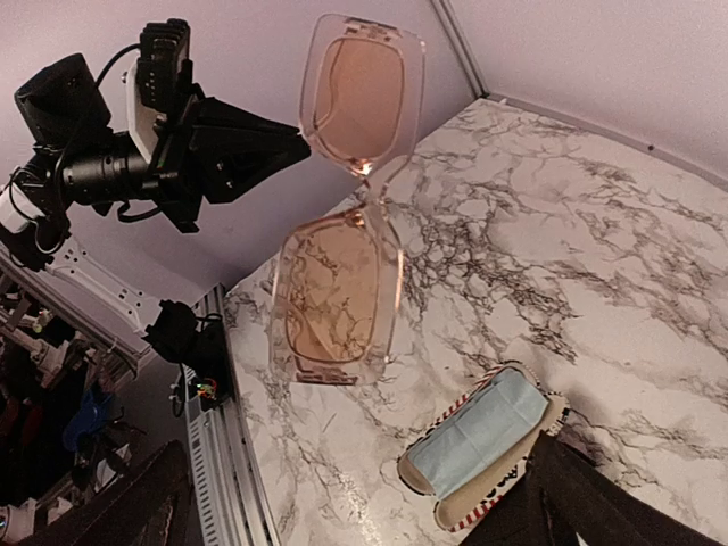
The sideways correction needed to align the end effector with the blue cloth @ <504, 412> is 14.3 centimetres right.
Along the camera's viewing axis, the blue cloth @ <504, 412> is 34.3 centimetres out.
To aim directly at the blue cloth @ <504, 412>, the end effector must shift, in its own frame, down.
